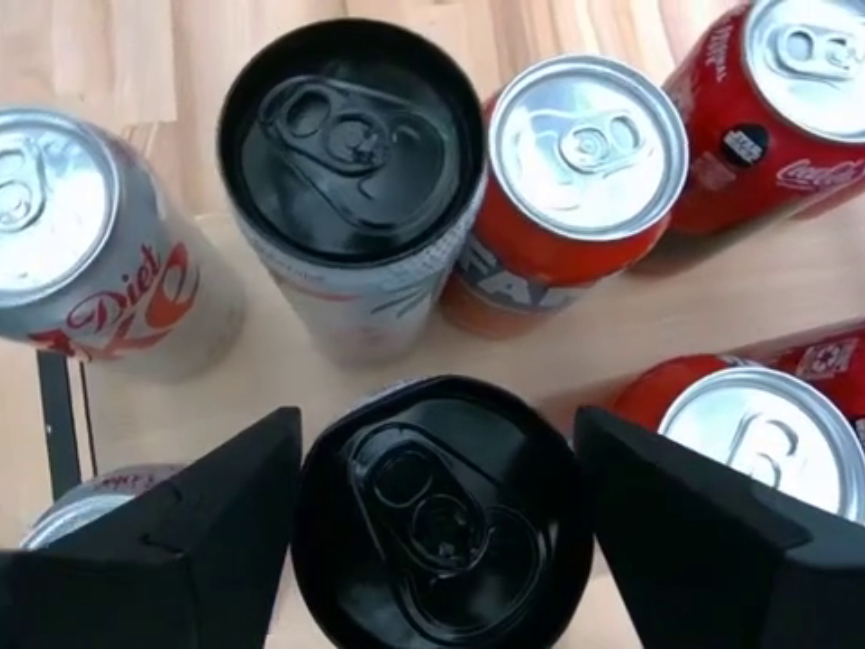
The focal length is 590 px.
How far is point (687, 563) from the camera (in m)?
0.072
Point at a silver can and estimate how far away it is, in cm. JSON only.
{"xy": [45, 228], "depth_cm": 14.7}
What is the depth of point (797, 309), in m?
0.276
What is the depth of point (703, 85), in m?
0.176
